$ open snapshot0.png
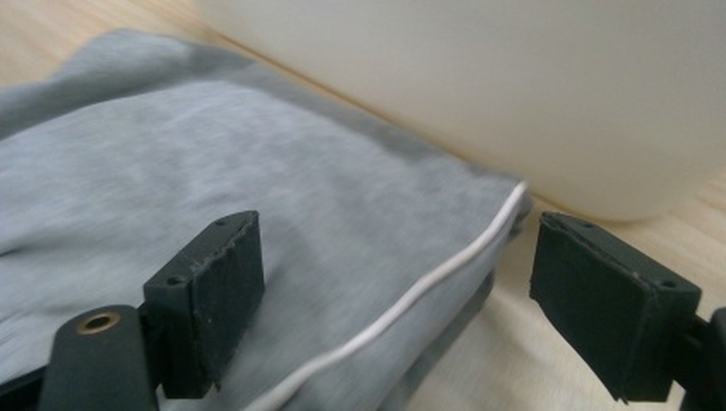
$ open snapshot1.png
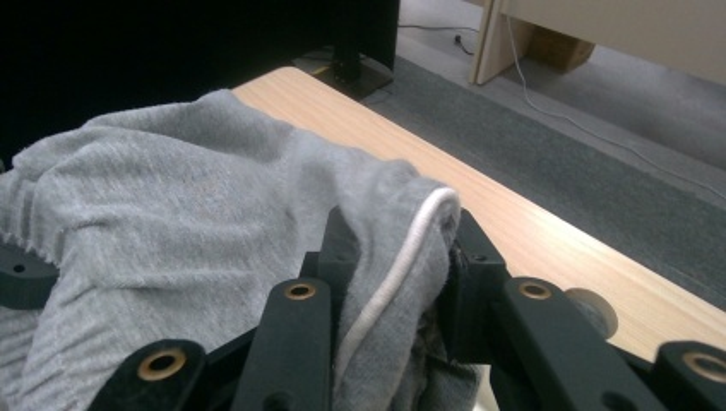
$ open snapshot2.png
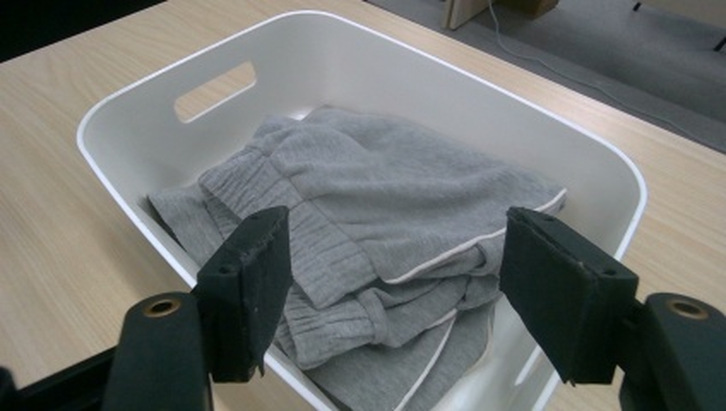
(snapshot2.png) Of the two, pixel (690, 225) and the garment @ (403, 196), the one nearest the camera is the garment @ (403, 196).
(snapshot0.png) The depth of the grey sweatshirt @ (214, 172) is 6in.
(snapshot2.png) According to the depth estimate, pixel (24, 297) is 10in from the camera.
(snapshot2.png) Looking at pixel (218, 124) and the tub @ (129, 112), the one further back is pixel (218, 124).
